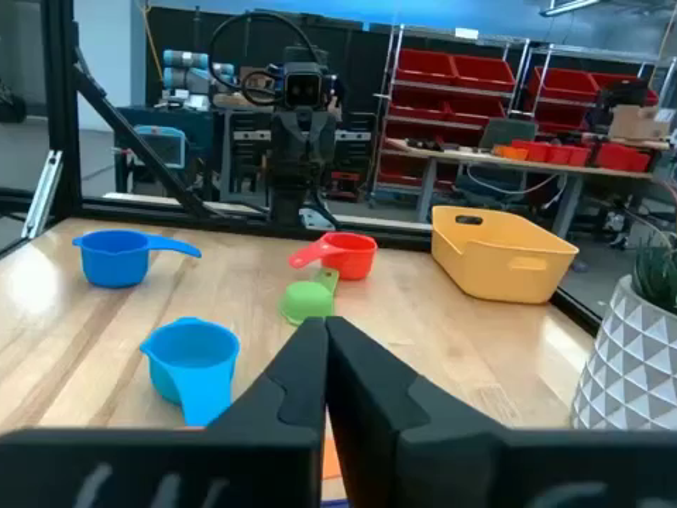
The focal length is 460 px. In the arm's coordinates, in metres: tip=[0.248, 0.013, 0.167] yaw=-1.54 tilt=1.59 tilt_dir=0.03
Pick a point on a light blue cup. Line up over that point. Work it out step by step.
Light blue cup: at (192, 347)
Where the gripper would land: below the image
Offset right in the image: about -0.068 m
Offset up in the image: about 0.244 m
Image right, in the arm's axes = (cos(yaw), sin(yaw)) = (cos(-1.54), sin(-1.54)) = (0.031, -1.000)
Image up, in the arm's axes = (-sin(yaw), cos(yaw)) = (1.000, 0.031)
Move = offset right * image right + offset up * image up = -0.068 * (0.031, -1.000) + 0.244 * (1.000, 0.031) = (0.242, 0.076) m
Goal = tip + move = (0.248, 0.013) + (0.242, 0.076) = (0.490, 0.089) m
Length of the move = sqrt(0.242^2 + 0.076^2) = 0.254 m
Lined up already (within 0.02 m)? 0.254 >= 0.02, so no
